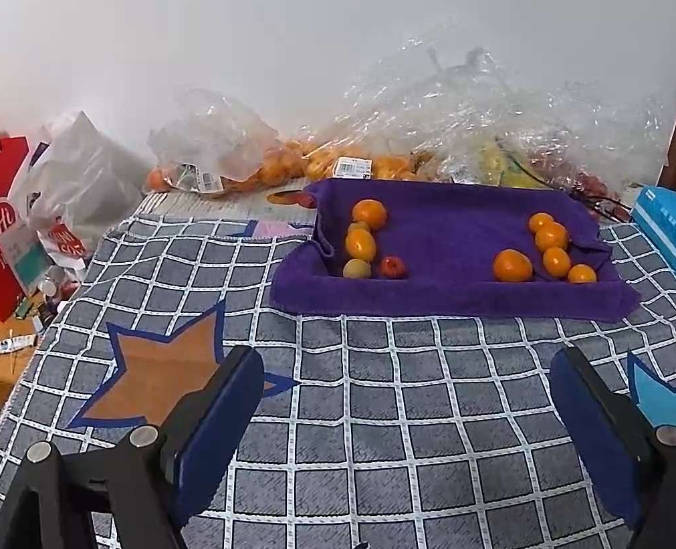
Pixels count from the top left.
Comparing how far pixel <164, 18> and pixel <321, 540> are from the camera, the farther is pixel <164, 18>.
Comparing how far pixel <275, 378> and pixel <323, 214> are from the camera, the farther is pixel <323, 214>.
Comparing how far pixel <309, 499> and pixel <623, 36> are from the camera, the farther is pixel <623, 36>.
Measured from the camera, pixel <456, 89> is 21.5 inches away.
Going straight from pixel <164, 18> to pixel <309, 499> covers 26.1 inches.
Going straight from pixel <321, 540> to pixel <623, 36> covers 31.4 inches.
